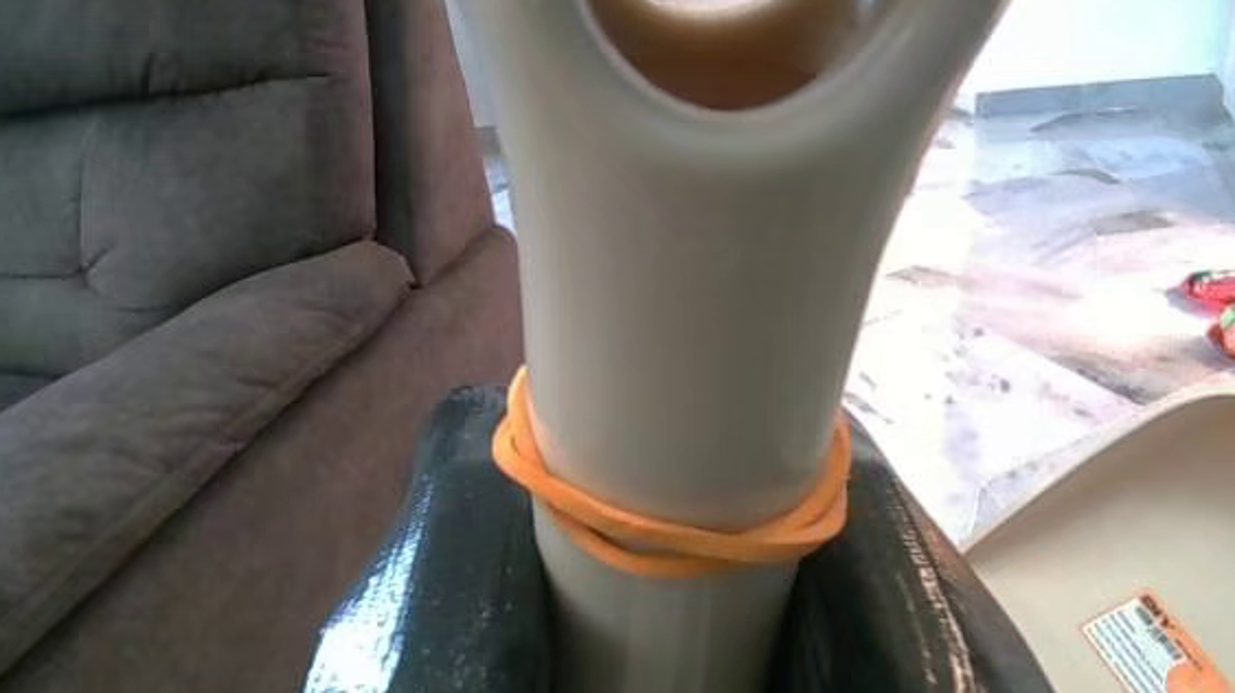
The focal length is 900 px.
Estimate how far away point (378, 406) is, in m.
0.92
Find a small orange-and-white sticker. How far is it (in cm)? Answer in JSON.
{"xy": [1146, 656], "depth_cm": 55.4}
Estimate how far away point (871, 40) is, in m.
0.07
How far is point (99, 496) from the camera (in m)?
0.67
